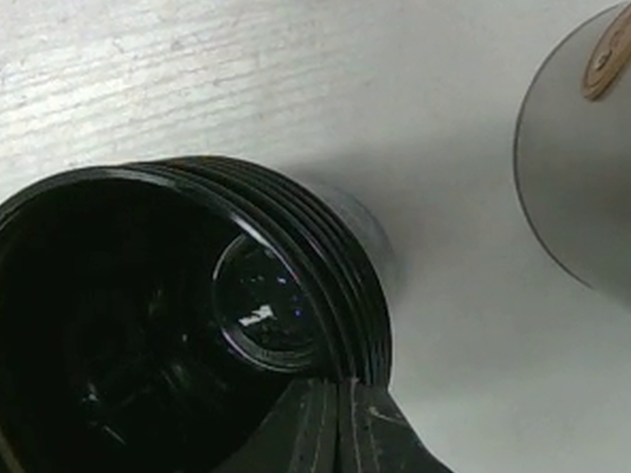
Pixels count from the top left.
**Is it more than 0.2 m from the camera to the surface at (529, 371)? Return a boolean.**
true

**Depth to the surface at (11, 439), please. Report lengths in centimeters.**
18.5

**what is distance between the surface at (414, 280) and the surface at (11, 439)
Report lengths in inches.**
6.0

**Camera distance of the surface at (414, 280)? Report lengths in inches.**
11.6

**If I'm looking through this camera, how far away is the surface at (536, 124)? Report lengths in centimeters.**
26.2

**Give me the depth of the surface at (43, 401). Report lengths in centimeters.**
19.7

